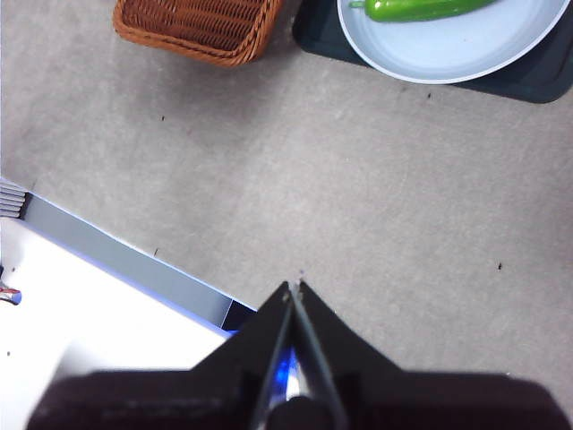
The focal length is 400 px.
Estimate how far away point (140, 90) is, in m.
0.502
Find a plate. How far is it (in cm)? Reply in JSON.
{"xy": [466, 47], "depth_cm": 36.7}
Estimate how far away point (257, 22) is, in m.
0.376
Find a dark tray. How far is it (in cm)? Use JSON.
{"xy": [540, 76], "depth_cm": 34.5}
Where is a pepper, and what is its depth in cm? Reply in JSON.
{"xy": [398, 15], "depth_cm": 37.5}
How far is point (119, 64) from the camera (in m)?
0.519
